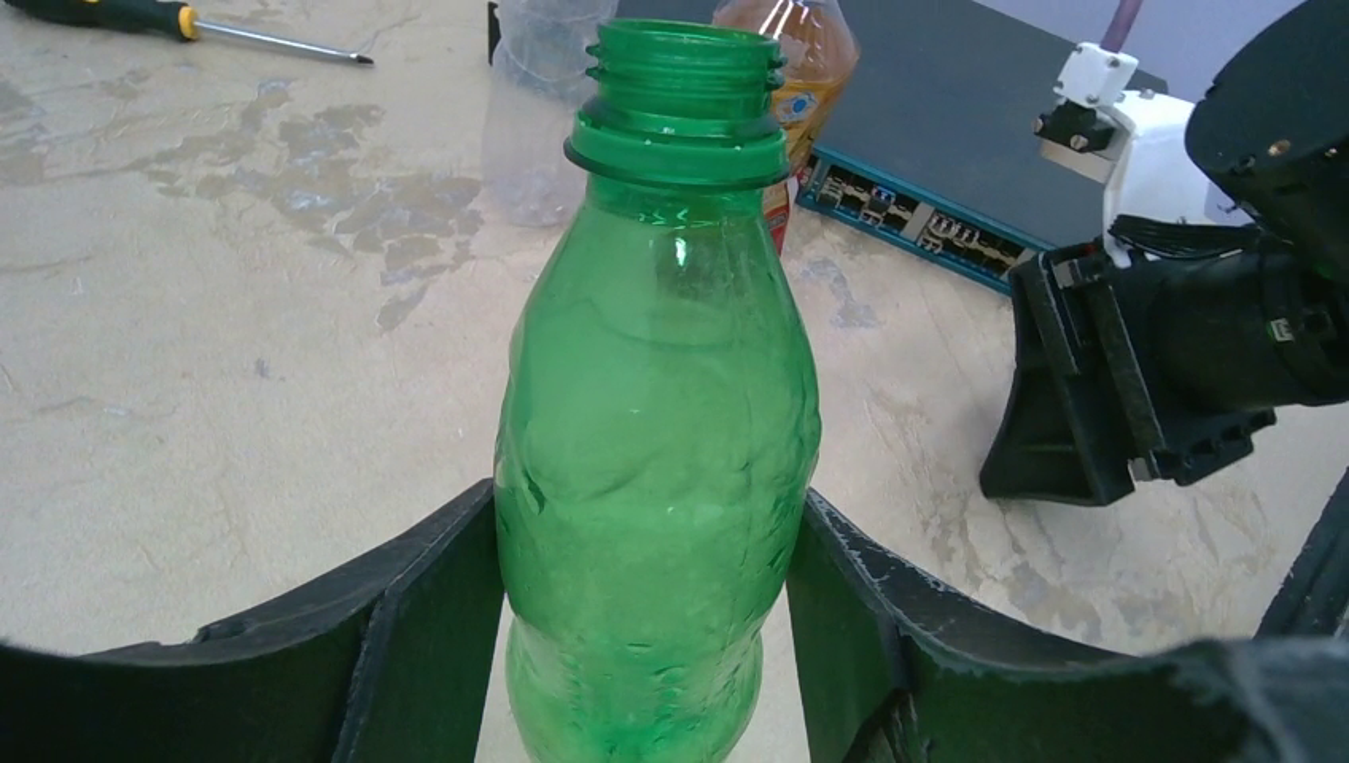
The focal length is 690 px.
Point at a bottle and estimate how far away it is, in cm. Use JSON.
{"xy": [657, 436], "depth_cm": 10.0}
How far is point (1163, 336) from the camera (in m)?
0.25
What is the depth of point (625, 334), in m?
0.10
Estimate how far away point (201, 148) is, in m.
0.36
